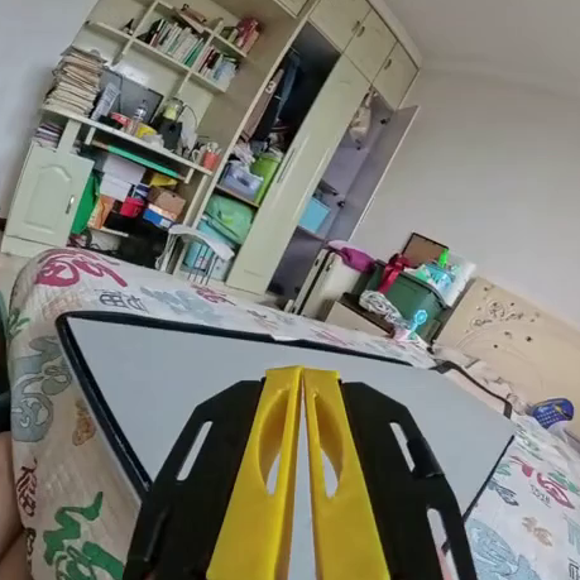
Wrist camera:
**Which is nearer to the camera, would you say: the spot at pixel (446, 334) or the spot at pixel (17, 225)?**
The spot at pixel (17, 225)

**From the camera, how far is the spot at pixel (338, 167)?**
About 5.15 meters

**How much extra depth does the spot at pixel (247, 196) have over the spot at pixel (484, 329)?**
About 0.96 meters

